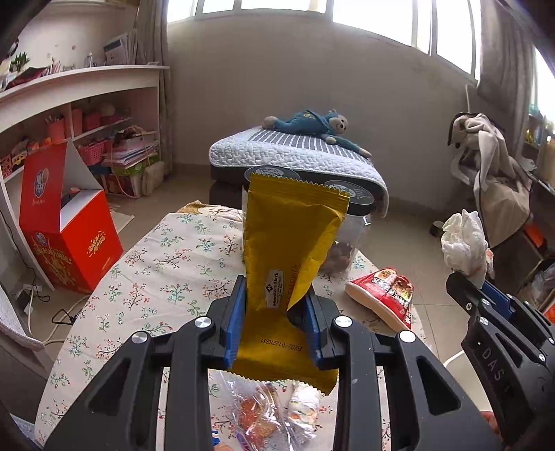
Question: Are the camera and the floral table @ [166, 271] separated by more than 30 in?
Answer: Nope

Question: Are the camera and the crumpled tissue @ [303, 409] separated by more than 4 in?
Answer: Yep

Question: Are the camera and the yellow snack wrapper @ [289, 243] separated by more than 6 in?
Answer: Nope

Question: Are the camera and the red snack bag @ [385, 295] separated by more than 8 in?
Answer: Yep

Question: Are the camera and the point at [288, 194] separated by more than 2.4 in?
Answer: Yep

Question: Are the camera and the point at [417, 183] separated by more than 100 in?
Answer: Nope

